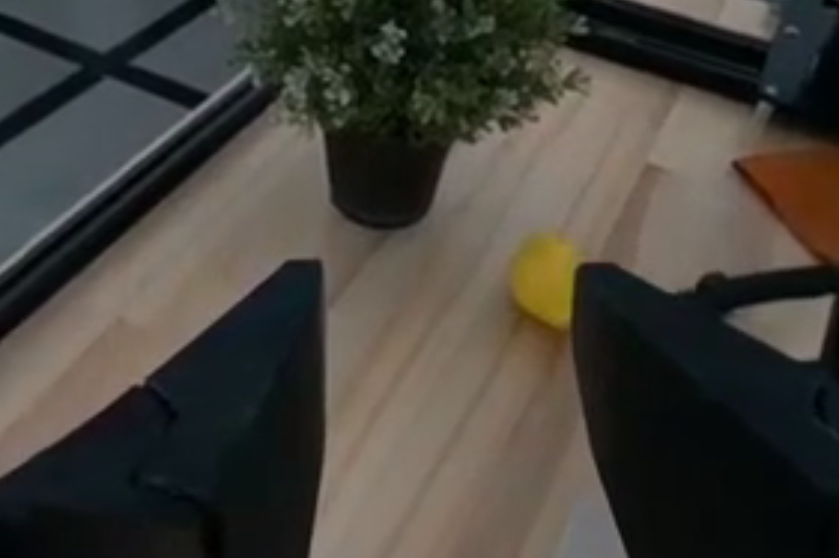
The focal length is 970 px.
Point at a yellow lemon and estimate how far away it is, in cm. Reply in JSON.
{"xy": [547, 258], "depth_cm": 53.2}
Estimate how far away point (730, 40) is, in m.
0.782
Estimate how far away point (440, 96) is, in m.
0.463
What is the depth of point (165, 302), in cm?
53.1
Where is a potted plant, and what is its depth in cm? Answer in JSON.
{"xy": [401, 22], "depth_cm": 46.6}
